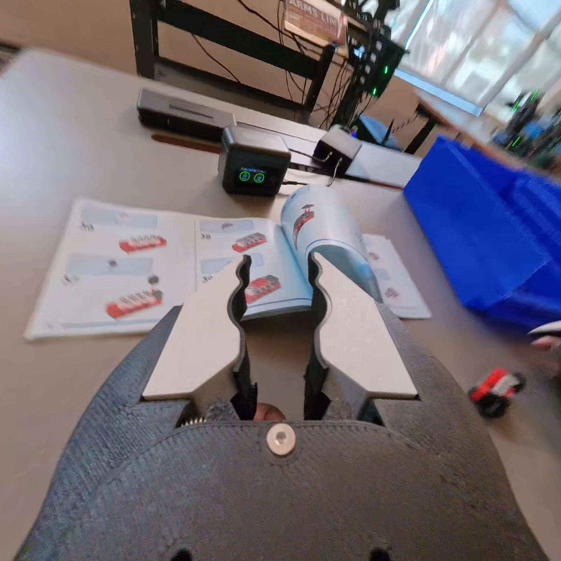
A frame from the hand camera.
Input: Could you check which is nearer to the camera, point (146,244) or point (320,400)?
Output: point (320,400)
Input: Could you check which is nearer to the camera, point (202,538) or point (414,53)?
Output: point (202,538)
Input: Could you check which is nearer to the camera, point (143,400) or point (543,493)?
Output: point (143,400)
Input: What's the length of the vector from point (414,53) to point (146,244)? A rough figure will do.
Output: 335 centimeters
